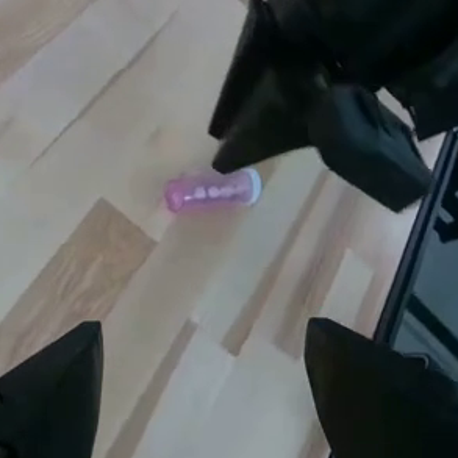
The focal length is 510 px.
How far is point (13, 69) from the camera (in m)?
0.307
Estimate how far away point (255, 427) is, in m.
0.326
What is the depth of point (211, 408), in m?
0.314
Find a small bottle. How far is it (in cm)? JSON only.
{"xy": [207, 189], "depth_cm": 34.9}
